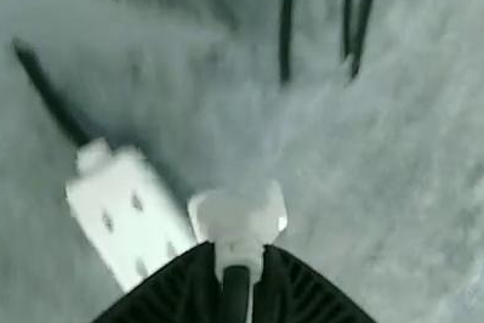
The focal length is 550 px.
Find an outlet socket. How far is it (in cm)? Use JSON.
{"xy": [125, 214], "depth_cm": 18.7}
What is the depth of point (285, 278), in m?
0.116
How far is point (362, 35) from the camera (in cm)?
22.0
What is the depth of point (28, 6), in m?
0.203
